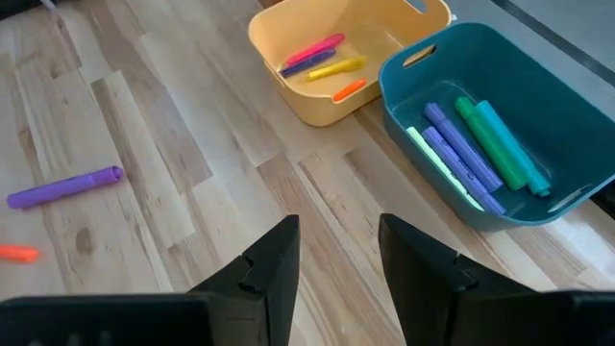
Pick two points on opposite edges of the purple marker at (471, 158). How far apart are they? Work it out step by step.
True span ≈ 11.9 cm
Edges: (426, 105), (497, 189)
Span in the image = sqrt((497 - 426)^2 + (189 - 105)^2) = 110 px
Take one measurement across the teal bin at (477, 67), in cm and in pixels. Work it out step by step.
True span ≈ 15.2 cm
Edges: (429, 181), (552, 74)
Span in the image = sqrt((552 - 429)^2 + (181 - 74)^2) = 163 px
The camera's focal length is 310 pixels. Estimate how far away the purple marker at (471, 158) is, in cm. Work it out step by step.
Depth = focal length * true span / span in the image = 310 * 11.9 / 110 = 33.5 cm
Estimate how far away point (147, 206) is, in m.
0.35
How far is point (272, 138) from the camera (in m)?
0.38
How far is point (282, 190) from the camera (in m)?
0.35
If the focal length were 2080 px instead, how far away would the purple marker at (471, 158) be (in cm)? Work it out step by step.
Depth = focal length * true span / span in the image = 2080 * 11.9 / 110 = 225.0 cm
